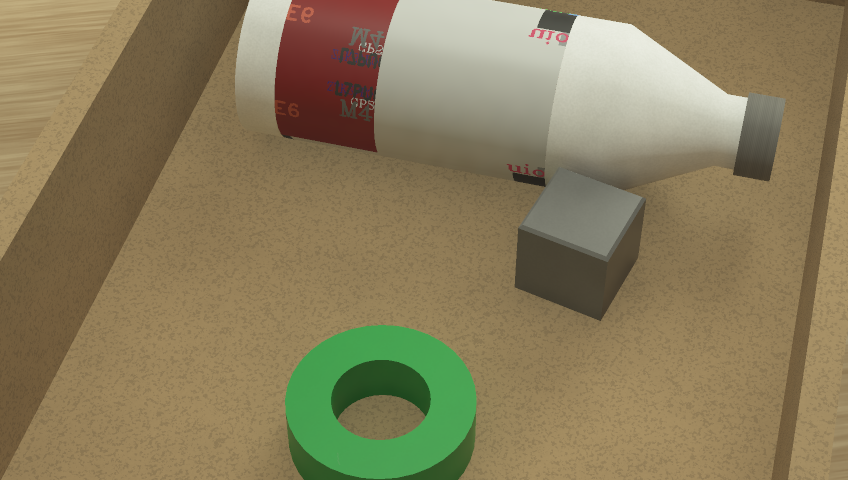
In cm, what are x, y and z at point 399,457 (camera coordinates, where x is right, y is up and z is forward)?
(-0.8, -6.8, 52.8)

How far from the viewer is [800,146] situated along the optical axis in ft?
2.12

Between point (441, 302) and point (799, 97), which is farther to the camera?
point (799, 97)

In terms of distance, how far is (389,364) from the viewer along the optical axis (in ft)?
1.82

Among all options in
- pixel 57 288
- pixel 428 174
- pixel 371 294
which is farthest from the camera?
pixel 428 174

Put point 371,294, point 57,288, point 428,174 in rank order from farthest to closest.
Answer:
point 428,174, point 371,294, point 57,288

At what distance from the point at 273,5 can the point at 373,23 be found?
3.7 centimetres

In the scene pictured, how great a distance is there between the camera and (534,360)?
578mm

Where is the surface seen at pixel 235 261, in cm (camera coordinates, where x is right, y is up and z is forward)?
(-6.8, -0.8, 60.8)

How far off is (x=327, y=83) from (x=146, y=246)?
8.8 centimetres

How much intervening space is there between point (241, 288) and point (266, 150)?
2.73 inches

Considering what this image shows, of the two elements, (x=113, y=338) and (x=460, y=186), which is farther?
(x=460, y=186)

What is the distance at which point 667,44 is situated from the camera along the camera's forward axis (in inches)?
27.04

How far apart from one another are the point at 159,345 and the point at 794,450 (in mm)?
226

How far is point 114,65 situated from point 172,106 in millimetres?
66

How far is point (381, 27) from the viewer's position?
60.0cm

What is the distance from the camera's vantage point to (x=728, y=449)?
553 mm

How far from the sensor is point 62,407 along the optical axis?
0.56 m

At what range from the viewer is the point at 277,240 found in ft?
2.02

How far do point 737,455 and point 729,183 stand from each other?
0.406 feet

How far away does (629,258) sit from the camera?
595 millimetres

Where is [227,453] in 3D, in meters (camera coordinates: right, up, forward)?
(-0.064, -0.069, 0.552)
